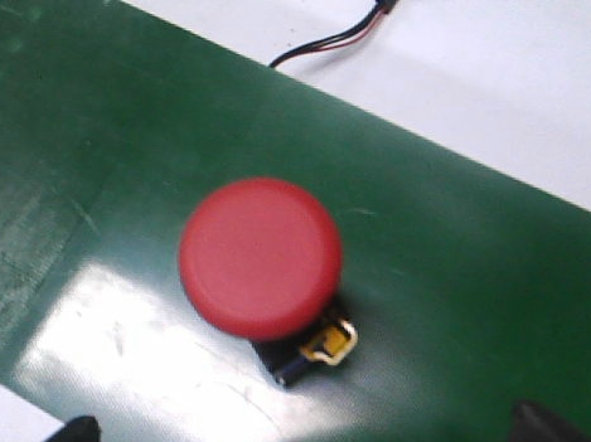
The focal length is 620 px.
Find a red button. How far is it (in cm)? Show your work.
Position in the image: (260, 258)
Edges: (211, 323), (308, 194)
Span in the image = √((308 - 211)² + (323 - 194)²) = 161 px
Real span ≈ 3.9 cm
Depth = focal length · real span / span in the image = 620 · 3.9 / 161 = 15.0 cm
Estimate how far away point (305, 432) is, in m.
0.204
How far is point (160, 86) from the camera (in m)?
0.237
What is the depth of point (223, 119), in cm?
23.2
